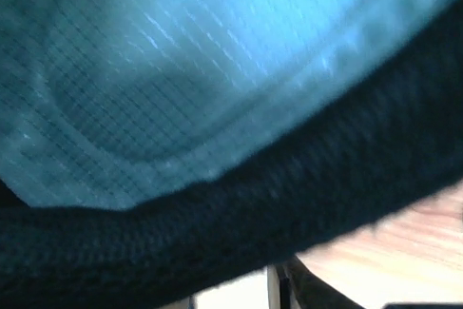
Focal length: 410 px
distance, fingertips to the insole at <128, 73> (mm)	67
